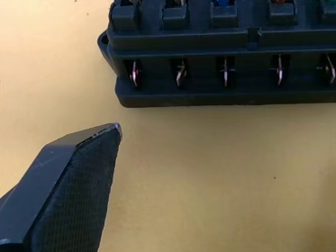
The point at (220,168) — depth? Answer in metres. The camera is 0.112 m from the point at (220,168).
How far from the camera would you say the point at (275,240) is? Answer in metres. About 0.098 m from the camera.
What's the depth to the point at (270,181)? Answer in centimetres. 10.6 cm.
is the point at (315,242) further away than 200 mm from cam No.
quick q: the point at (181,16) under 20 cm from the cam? Yes.
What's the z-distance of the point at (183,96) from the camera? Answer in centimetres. I'd say 11.9 cm.
